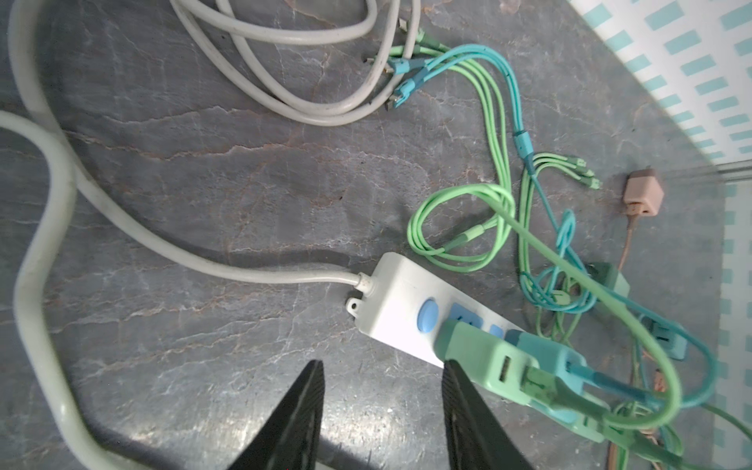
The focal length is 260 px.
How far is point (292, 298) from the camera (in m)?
0.17
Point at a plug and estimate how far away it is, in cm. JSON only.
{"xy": [643, 193], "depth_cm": 33.5}
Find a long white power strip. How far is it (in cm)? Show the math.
Position in the image: (400, 314)
Endpoints: (410, 354), (452, 286)
Apparent size = sqrt((452 - 410)**2 + (354 - 286)**2) = 80 px
Real size ~ 5.1 cm
Depth = focal length * real size / apparent size = 260 * 5.1 / 80 = 16.6 cm
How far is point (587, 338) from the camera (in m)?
0.31
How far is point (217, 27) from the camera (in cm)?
14.0
